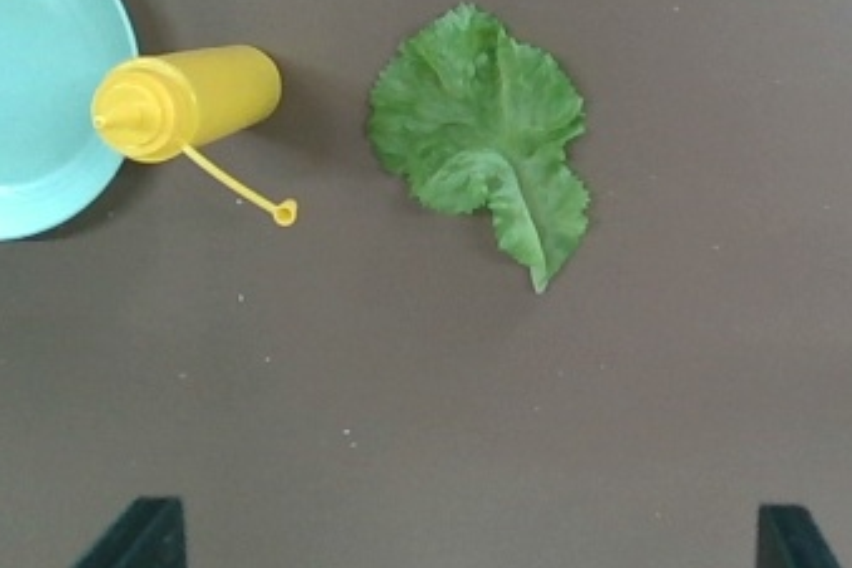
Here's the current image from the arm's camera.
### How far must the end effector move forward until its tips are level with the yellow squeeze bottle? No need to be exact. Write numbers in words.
Twenty-seven centimetres.

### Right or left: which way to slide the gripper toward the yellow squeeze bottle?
Left.

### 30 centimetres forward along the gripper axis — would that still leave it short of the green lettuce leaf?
Yes.

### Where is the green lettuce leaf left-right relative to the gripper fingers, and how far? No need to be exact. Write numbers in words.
Left by three centimetres.

